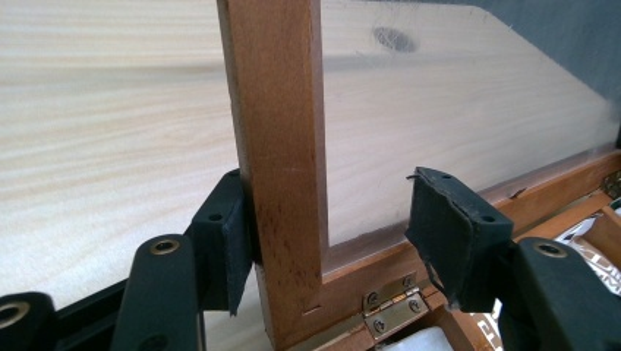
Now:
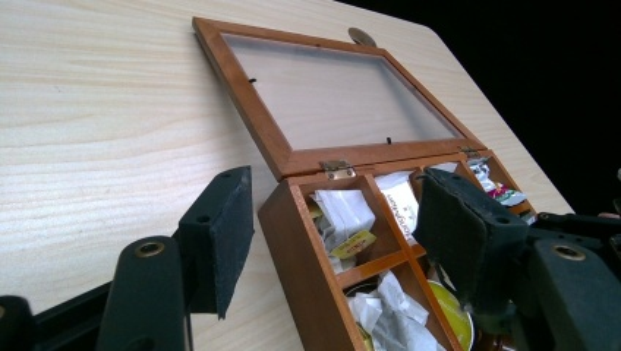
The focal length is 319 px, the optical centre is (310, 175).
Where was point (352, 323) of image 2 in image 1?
out of view
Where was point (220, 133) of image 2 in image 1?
hidden
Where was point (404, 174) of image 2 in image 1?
hidden
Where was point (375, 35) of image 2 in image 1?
[411, 31]
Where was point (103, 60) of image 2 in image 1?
[11, 157]
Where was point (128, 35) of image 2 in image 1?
[58, 110]
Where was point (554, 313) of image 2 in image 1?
on the gripper
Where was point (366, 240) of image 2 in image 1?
out of view
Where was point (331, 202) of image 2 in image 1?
out of view
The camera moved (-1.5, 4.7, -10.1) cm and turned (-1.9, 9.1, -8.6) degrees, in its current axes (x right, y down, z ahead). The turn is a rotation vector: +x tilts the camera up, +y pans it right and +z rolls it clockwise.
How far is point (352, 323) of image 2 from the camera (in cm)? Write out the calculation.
In image 1: out of view, so can't triangulate
Depth by eye ~ 15.8 cm
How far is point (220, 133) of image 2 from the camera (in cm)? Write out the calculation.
In image 1: hidden, so can't triangulate
Depth by eye ~ 24.7 cm
